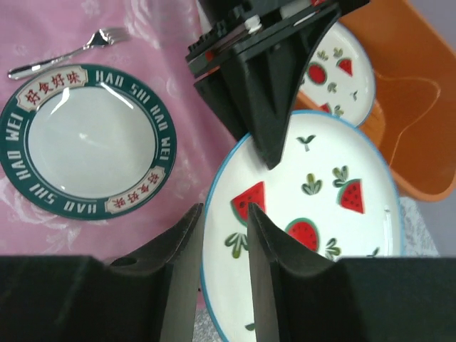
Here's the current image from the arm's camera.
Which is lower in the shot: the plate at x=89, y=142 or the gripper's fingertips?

the gripper's fingertips

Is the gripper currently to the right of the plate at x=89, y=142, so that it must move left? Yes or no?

yes

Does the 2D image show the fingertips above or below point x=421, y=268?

above

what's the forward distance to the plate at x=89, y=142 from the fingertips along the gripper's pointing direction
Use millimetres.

176

